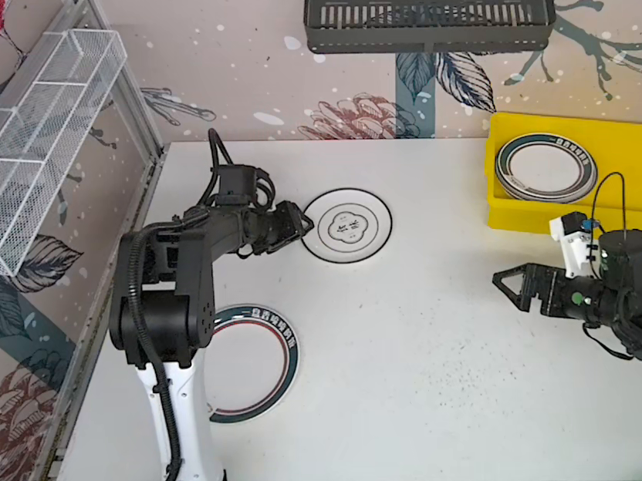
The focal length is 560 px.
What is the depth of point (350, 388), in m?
0.898
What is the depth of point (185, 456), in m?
0.622
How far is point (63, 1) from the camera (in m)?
0.981
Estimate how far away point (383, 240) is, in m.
1.065
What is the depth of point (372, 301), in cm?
99.7
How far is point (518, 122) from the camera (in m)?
1.206
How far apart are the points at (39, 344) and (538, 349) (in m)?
0.811
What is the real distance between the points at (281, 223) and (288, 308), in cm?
15.7
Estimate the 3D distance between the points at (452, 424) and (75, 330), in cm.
67.6
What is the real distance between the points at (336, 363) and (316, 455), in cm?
14.1
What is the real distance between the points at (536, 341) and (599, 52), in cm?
59.3
